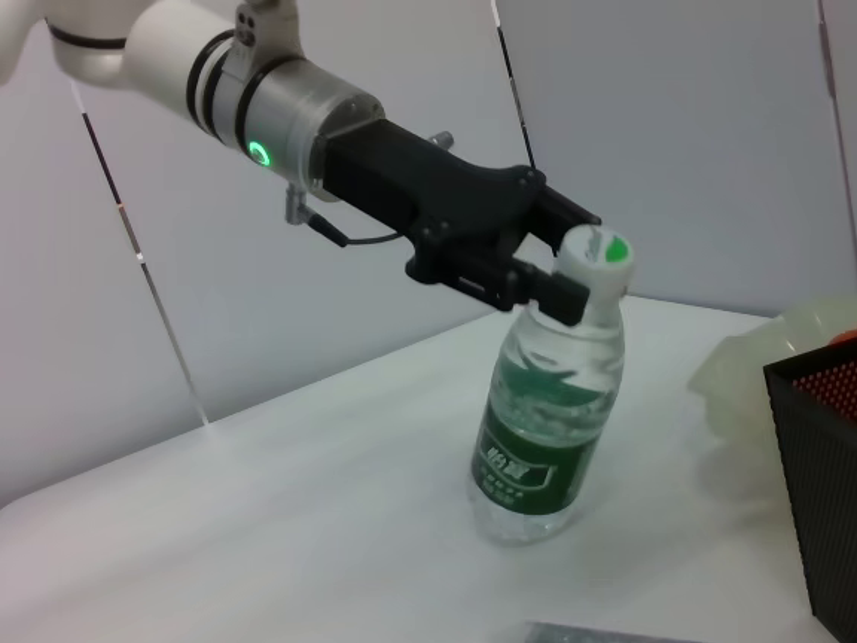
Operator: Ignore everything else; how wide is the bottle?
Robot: That'd be about 0.061 m.
